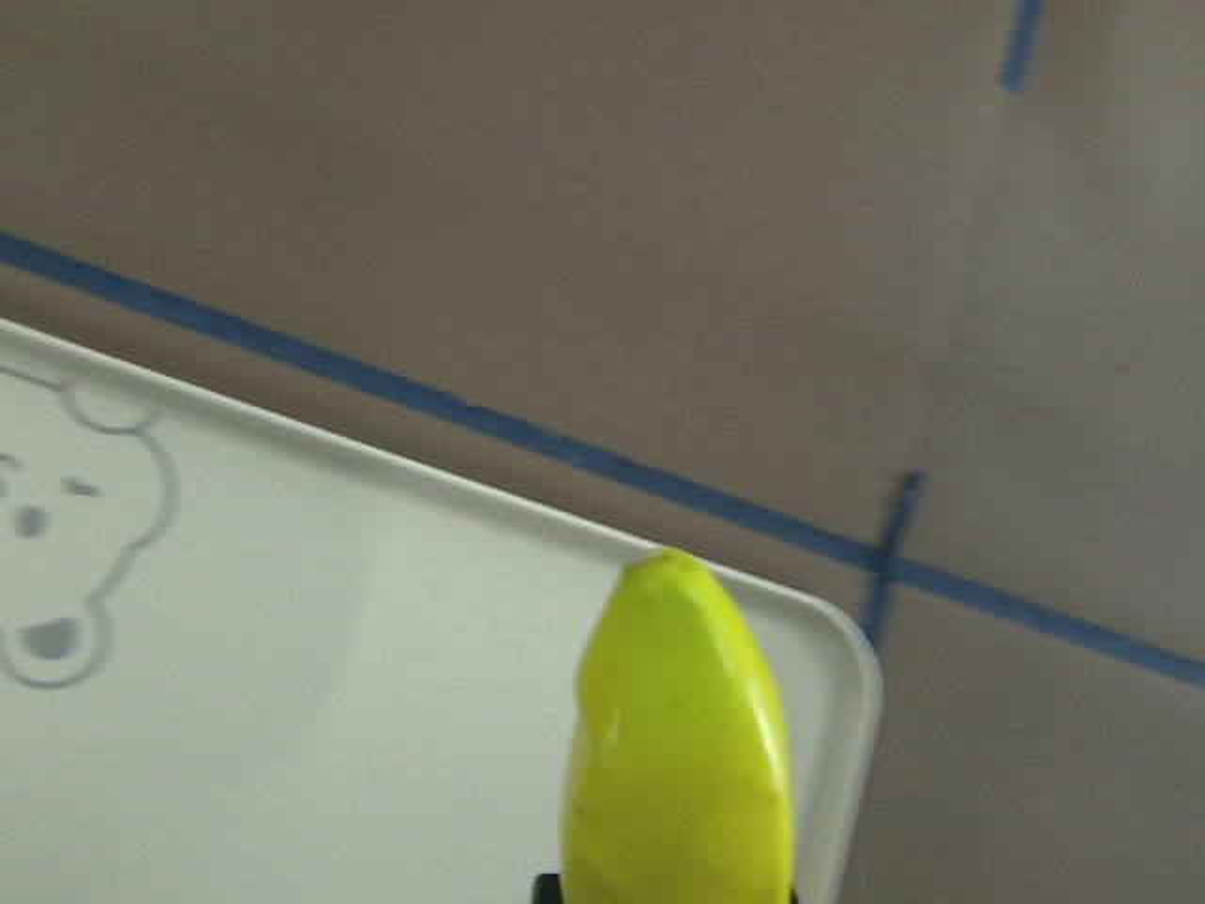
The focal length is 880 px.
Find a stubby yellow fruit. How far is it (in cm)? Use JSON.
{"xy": [674, 818], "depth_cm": 10.3}
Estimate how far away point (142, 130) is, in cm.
28.7
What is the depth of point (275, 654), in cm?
27.8
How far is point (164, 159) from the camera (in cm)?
28.7
